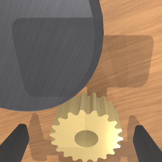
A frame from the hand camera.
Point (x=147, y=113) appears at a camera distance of 5 in.
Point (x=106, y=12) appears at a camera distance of 4 in.
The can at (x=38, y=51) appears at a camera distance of 3 in.
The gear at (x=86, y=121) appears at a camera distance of 4 in.
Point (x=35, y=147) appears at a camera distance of 6 in.
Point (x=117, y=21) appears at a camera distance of 4 in.
